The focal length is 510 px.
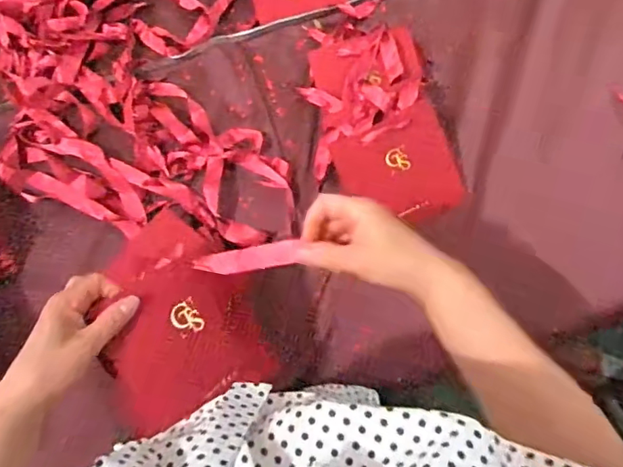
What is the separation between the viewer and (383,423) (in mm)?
289

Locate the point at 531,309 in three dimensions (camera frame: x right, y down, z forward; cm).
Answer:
(26.0, 8.7, 64.3)

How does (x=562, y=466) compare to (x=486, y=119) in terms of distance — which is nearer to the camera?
(x=562, y=466)

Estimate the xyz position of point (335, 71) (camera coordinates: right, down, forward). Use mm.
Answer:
(31, -218, 669)

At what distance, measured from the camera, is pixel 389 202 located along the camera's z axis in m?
0.635

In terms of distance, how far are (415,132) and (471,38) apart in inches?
8.95

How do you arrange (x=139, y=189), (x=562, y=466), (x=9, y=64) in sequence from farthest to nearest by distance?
1. (x=9, y=64)
2. (x=139, y=189)
3. (x=562, y=466)

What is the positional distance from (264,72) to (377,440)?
54.1 centimetres

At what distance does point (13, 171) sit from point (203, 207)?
26.7cm

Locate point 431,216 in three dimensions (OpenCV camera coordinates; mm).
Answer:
(146, -23, 642)

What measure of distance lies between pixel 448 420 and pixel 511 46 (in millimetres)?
620

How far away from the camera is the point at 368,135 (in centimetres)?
60.6

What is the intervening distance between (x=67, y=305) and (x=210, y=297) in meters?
0.169

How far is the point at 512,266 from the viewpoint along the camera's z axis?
0.652 meters

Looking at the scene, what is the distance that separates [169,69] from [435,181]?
39.9 centimetres

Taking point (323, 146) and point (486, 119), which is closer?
point (323, 146)

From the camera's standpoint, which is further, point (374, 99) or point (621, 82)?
point (621, 82)

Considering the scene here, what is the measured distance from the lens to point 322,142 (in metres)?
0.634

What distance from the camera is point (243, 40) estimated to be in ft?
2.350

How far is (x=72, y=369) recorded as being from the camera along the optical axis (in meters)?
0.388

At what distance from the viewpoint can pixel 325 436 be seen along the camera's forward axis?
29.4 cm

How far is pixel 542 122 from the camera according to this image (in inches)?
27.55

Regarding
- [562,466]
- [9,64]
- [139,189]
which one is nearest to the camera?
[562,466]
